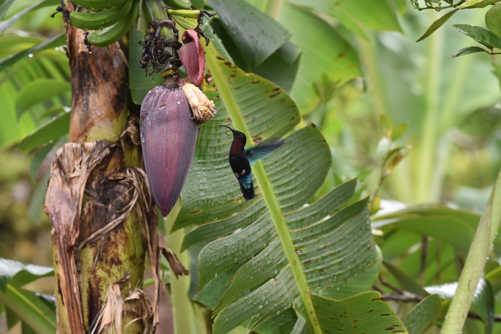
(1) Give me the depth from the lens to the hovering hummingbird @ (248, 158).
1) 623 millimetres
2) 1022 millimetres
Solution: 2
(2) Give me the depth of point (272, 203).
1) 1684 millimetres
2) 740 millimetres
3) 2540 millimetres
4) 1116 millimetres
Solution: 4
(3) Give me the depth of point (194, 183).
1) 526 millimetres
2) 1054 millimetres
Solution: 2
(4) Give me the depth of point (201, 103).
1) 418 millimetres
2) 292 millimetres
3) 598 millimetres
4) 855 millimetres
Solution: 4
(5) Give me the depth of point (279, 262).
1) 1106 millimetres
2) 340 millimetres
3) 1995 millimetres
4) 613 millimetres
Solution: 1
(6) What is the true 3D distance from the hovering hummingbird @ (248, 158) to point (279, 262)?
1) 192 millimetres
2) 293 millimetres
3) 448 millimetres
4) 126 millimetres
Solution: 1
